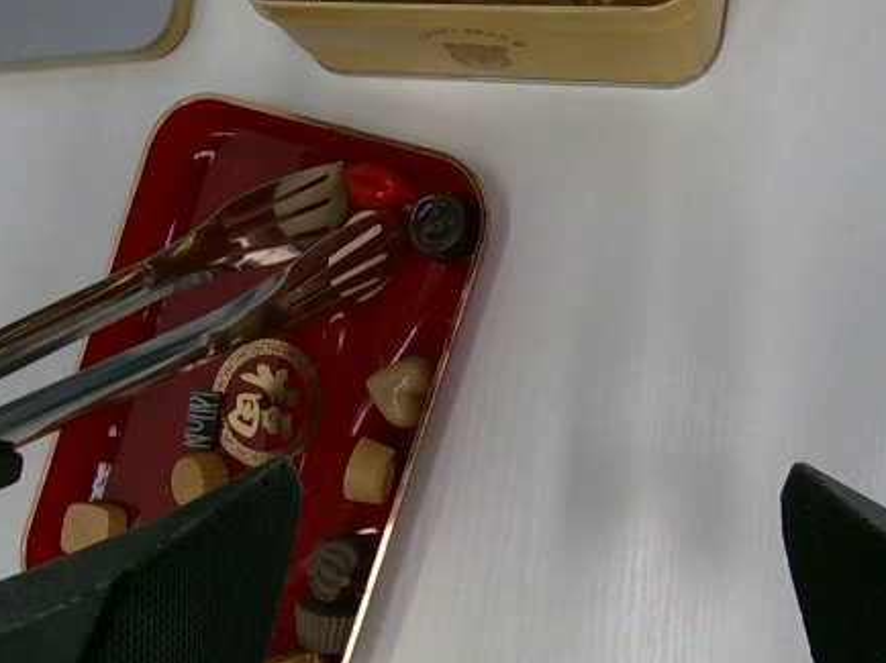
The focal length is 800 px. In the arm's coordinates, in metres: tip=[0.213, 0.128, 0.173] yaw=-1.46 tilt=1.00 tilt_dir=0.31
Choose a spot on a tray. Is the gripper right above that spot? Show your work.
Tray: at (215, 147)
Going straight down, the gripper lands at: (664, 473)
Error right in the picture ≈ -0.202 m
Error up in the picture ≈ 0.145 m
Picture right, in the arm's axes = (cos(yaw), sin(yaw)) = (cos(-1.46), sin(-1.46)) = (0.111, -0.994)
Picture up, in the arm's axes = (-sin(yaw), cos(yaw)) = (0.994, 0.111)
Move = error right · picture right + error up · picture up = -0.202 · (0.111, -0.994) + 0.145 · (0.994, 0.111) = (0.122, 0.217) m
Goal = tip + move = (0.213, 0.128) + (0.122, 0.217) = (0.335, 0.345) m
Length of the move = √(0.122² + 0.217²) = 0.249 m
Lined up (within 0.02 m)? 0.249 ≥ 0.02, so no
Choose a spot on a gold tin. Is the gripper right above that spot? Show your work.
Gold tin: at (460, 39)
Going straight down, the gripper lands at: (664, 473)
Error right in the picture ≈ -0.071 m
Error up in the picture ≈ 0.162 m
Picture right, in the arm's axes = (cos(yaw), sin(yaw)) = (cos(-1.46), sin(-1.46)) = (0.111, -0.994)
Picture up, in the arm's axes = (-sin(yaw), cos(yaw)) = (0.994, 0.111)
Move = error right · picture right + error up · picture up = -0.071 · (0.111, -0.994) + 0.162 · (0.994, 0.111) = (0.153, 0.089) m
Goal = tip + move = (0.213, 0.128) + (0.153, 0.089) = (0.366, 0.217) m
Length of the move = √(0.153² + 0.089²) = 0.177 m
Lined up (within 0.02 m)? 0.177 ≥ 0.02, so no
